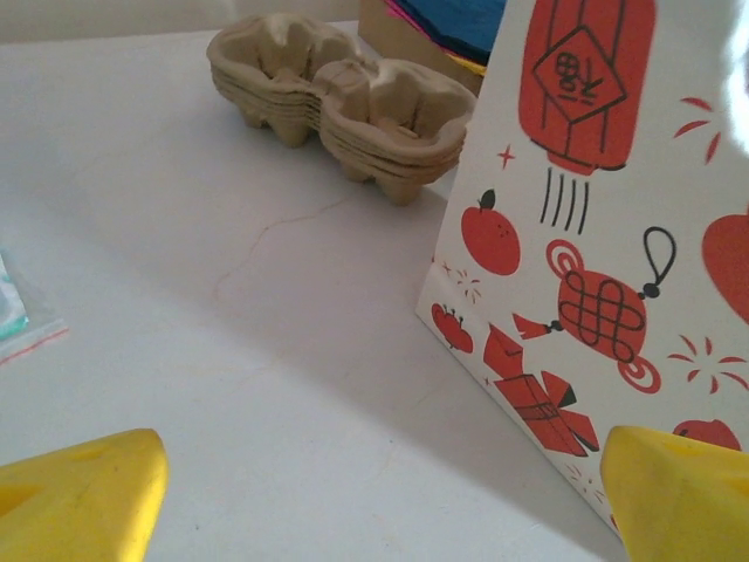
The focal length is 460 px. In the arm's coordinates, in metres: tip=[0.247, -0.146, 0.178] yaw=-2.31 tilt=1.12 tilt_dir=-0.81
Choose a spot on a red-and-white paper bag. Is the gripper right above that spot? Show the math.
Red-and-white paper bag: pixel (609, 234)
Where the gripper would land: (338, 558)
Offset right in the picture ≈ 0.080 m
Offset up in the picture ≈ 0.077 m
Picture right, in the arm's axes = (cos(yaw), sin(yaw)) = (cos(-2.31), sin(-2.31)) = (-0.674, -0.739)
Picture up, in the arm's axes = (-sin(yaw), cos(yaw)) = (0.739, -0.674)
Move = offset right × picture right + offset up × picture up = 0.080 × (-0.674, -0.739) + 0.077 × (0.739, -0.674) = (0.003, -0.111) m
Goal = tip + move = (0.247, -0.146) + (0.003, -0.111) = (0.250, -0.257) m
Length of the move = √(0.003² + (-0.111)²) = 0.111 m
Lined up (within 0.02 m)? 0.111 ≥ 0.02, so no
